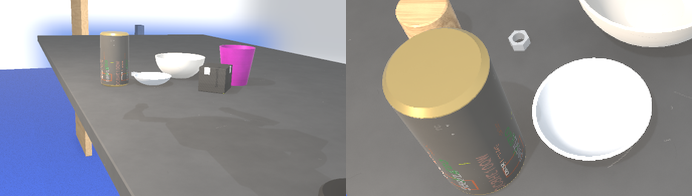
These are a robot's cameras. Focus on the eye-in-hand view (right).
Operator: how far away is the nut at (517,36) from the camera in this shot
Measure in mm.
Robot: 479
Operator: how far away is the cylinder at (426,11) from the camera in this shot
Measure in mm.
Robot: 436
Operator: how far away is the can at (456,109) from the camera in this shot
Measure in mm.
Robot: 309
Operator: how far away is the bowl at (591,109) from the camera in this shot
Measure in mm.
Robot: 424
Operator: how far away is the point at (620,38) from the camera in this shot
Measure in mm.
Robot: 418
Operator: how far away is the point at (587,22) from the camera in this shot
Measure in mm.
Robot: 477
